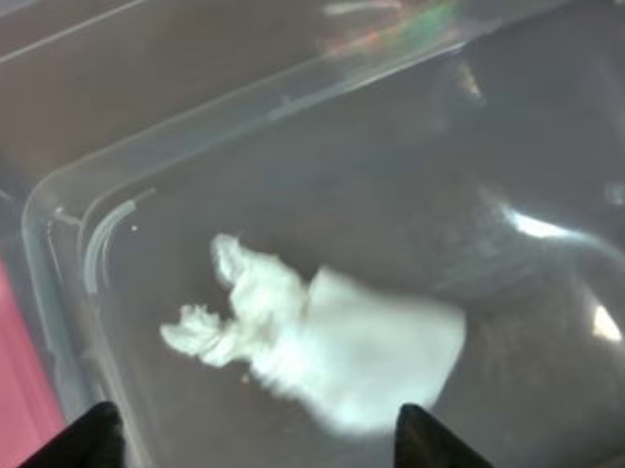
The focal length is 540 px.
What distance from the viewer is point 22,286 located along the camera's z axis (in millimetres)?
186

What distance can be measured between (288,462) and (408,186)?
11.1cm

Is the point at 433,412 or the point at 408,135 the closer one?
the point at 433,412

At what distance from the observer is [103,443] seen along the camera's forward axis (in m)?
0.081

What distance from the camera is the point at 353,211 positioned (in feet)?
0.695

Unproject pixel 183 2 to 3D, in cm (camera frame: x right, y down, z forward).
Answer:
(-3.4, -6.1, 13.9)

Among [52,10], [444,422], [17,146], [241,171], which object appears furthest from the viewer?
[241,171]

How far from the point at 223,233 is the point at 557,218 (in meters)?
0.127

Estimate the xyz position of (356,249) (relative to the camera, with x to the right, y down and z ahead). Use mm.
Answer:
(16, 6, 208)

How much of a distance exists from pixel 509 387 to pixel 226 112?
14.5 centimetres

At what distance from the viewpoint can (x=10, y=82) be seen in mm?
137

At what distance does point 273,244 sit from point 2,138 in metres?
0.101

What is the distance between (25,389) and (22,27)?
4.78 inches

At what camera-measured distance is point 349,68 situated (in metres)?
0.218

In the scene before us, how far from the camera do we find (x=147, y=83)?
170 millimetres

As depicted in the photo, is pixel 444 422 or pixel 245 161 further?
pixel 245 161

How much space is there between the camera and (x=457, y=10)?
8.32 inches

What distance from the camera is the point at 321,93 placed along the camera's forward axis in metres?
0.220

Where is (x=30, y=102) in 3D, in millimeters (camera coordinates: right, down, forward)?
(-83, -39, 150)

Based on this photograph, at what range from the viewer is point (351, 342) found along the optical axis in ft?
0.619

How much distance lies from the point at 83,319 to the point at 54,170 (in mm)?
58

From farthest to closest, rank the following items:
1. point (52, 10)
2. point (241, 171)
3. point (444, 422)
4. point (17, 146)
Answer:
point (241, 171)
point (444, 422)
point (17, 146)
point (52, 10)

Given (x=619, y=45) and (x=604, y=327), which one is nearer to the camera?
(x=604, y=327)
